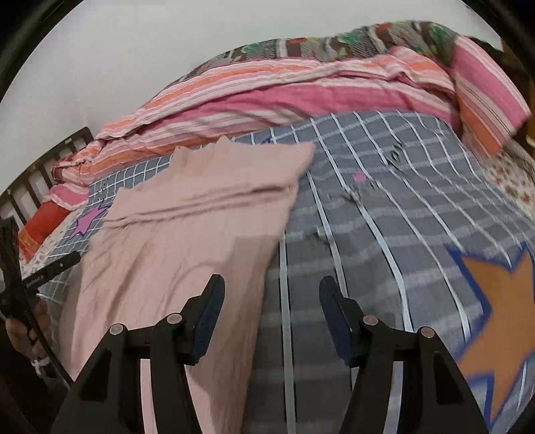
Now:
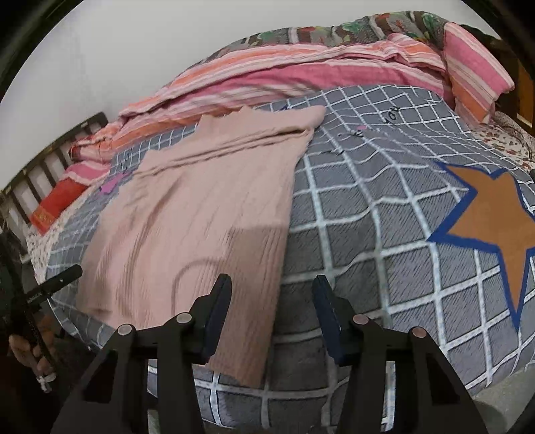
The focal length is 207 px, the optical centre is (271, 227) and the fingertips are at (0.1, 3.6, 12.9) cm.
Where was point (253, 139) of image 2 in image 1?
[224, 196]
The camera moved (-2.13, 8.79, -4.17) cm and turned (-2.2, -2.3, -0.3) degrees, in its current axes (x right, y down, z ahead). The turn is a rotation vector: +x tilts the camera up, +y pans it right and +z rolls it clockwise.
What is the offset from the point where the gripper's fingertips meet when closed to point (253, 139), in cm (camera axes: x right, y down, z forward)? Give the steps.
In image 1: (224, 196)
Lens distortion: too large to triangulate
Depth by eye ≈ 30.5 cm
Right of the camera ≈ -2.8 cm
Down from the camera ≈ -14.1 cm
Offset = (right, down, depth) - fingertips = (-2.8, -14.1, 30.5) - (0.1, 3.6, 12.9) = (-2.9, -17.7, 17.6) cm
Between the fingers? no
